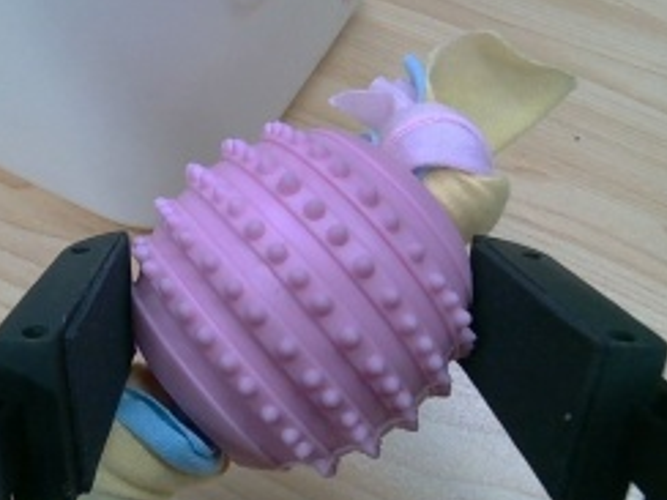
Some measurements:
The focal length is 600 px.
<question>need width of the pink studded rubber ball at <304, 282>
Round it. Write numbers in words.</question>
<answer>five centimetres</answer>
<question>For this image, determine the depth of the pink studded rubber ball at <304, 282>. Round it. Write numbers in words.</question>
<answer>eight centimetres</answer>
